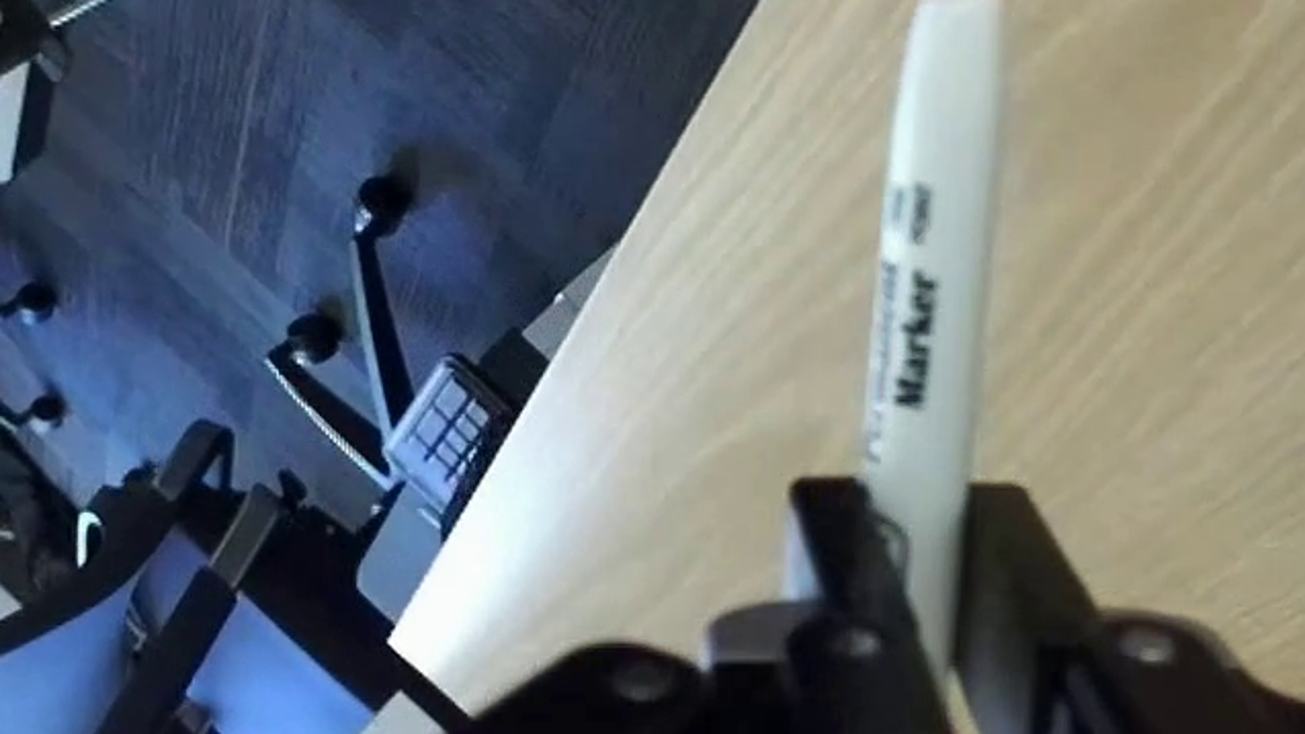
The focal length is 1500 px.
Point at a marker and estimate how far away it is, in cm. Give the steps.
Location: (939, 212)
Edges: (873, 320), (984, 330)
Size in the image = √((984 − 873)² + (330 − 320)²) = 111 px
Actual size ≈ 1.2 cm
Depth = focal length × actual size ÷ size in the image = 1500 × 1.2 ÷ 111 = 16.2 cm
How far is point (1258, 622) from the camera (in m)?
0.464
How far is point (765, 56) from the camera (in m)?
0.441
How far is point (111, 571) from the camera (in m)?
1.627
